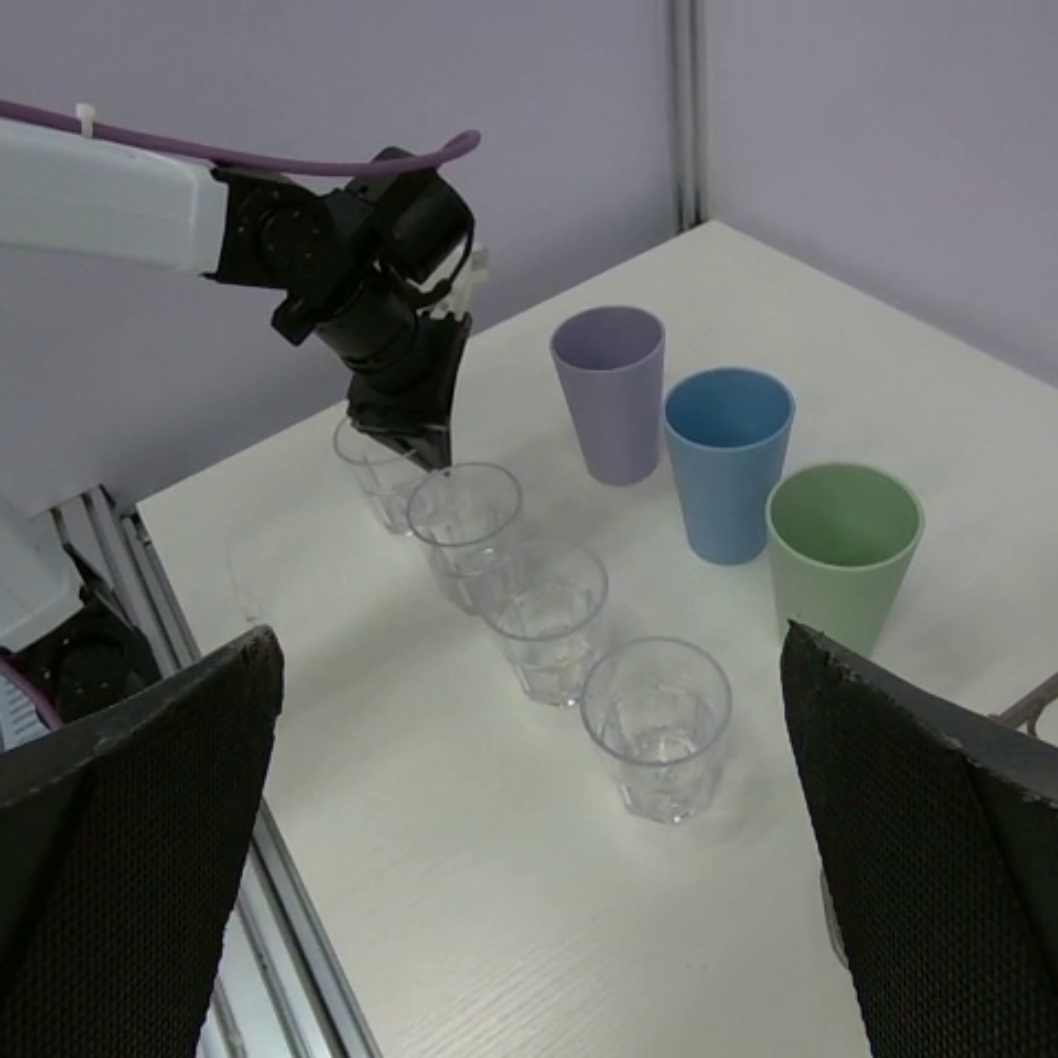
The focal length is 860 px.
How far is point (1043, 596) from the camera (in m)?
0.581
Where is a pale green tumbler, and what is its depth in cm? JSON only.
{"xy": [843, 523], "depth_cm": 54.2}
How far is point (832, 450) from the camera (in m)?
0.707
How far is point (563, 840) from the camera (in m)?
0.518
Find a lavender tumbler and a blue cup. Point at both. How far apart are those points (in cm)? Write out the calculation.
Lavender tumbler: at (609, 351), depth ≈ 69.7 cm
Blue cup: at (730, 413), depth ≈ 61.7 cm
Difference across the image ≈ 10.1 cm
Depth difference = 69.7 - 61.7 = 8.0 cm
Distance = √(difference across the image² + depth difference²) = √(10.1² + 8.0²) = 12.9 cm
